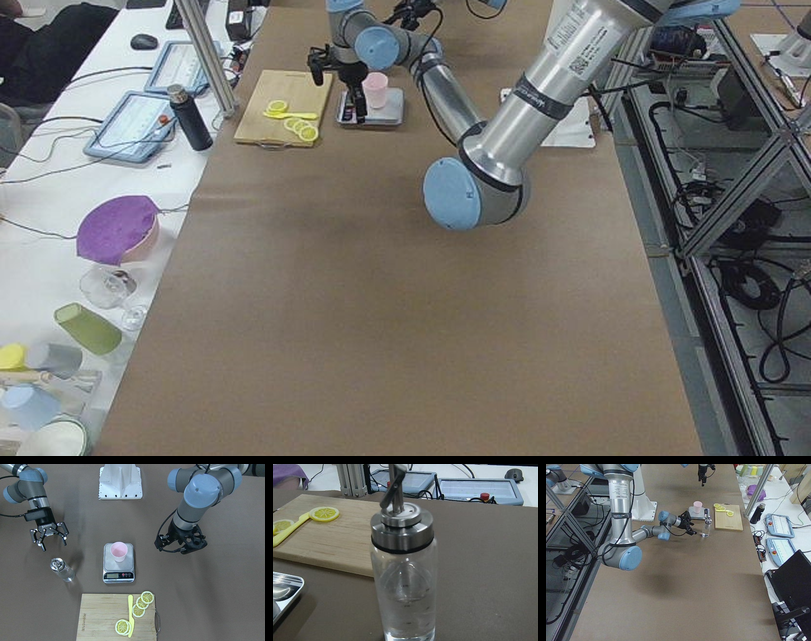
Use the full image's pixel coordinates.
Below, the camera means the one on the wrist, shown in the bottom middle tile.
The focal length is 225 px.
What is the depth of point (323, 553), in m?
0.398
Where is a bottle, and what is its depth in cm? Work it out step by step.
Pixel: (403, 589)
Edges: (371, 561), (437, 561)
Span in pixels = 437 - 371 = 66 px
Real span: about 5.7 cm
Depth = focal length * real span / span in pixels = 225 * 5.7 / 66 = 19.4 cm
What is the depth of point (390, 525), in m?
0.168
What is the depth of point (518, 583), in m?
0.343
